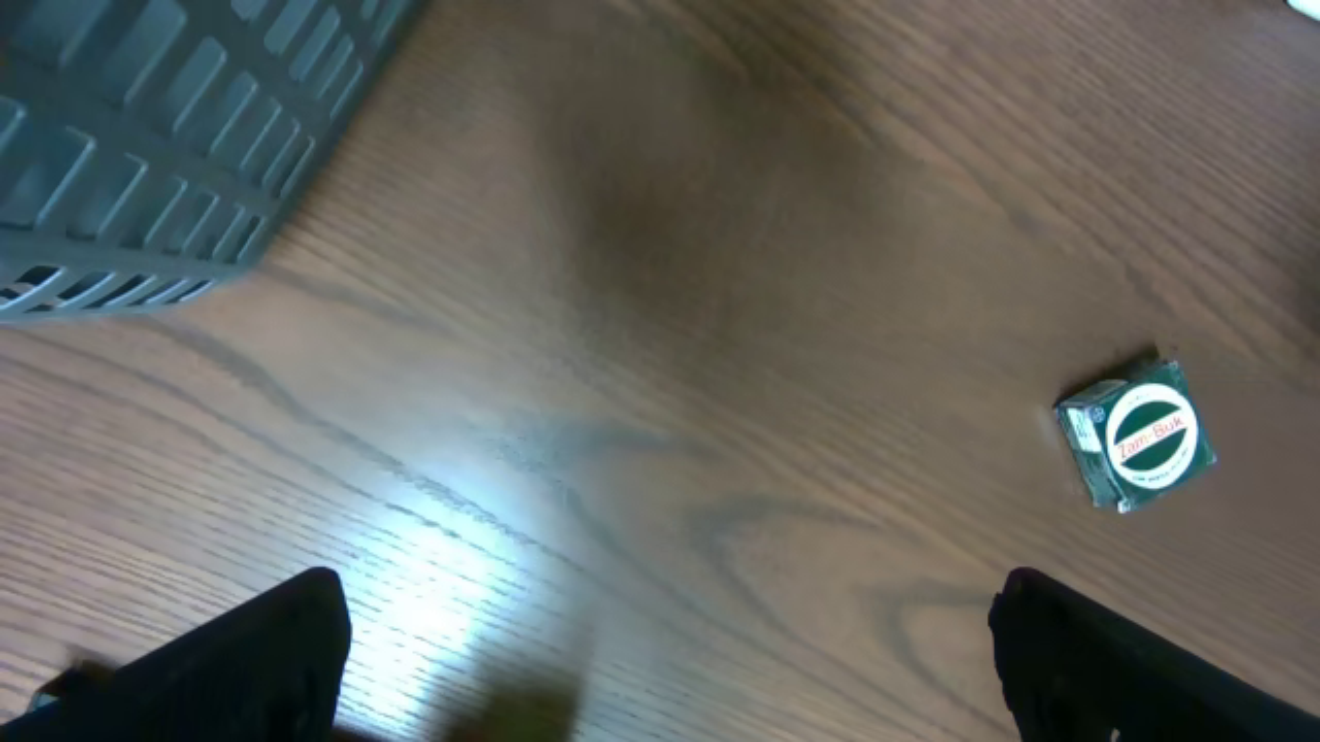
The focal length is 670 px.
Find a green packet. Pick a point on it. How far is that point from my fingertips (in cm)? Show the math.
Where the fingertips would meet: pixel (658, 609), depth ~ 9.5 cm
Green packet: pixel (1129, 421), depth ~ 35.0 cm
Forward = object depth - fingertip depth = 35.0 - 9.5 = 25.5 cm
Right of the fingertips ~ 24.6 cm
Down from the fingertips ~ -0.8 cm
Straight-line distance = sqrt(forward**2 + right**2 + down**2) = sqrt(25.5**2 + 24.6**2 + (-0.8)**2) = 35.4 cm
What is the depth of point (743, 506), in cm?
34.4
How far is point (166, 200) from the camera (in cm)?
20.1
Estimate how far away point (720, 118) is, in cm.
33.9
